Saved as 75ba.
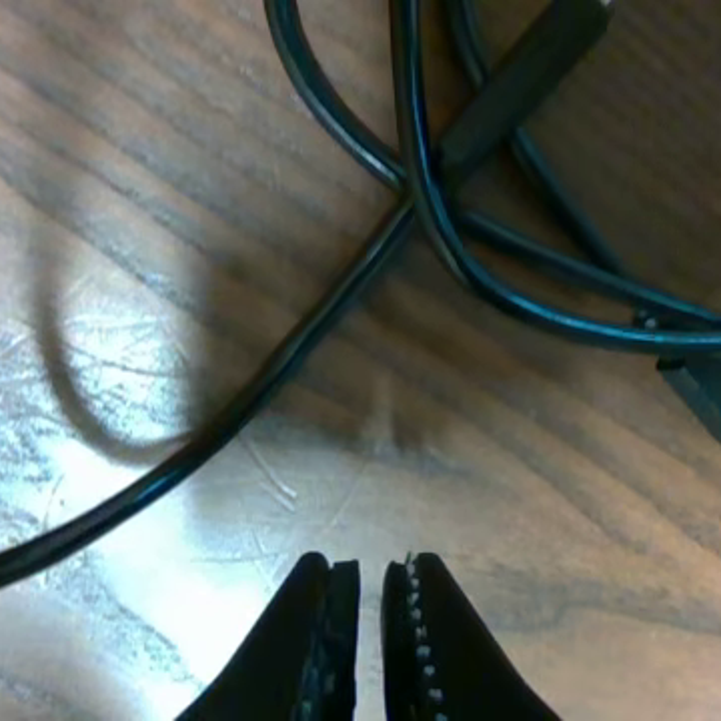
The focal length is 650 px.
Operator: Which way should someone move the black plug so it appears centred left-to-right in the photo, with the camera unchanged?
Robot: left
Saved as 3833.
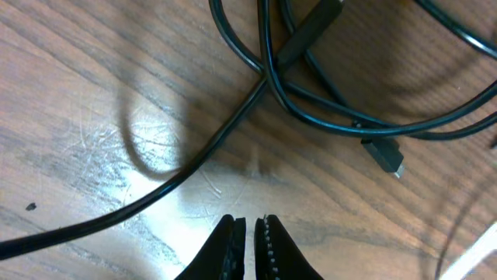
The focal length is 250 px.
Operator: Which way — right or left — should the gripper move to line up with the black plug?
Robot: right
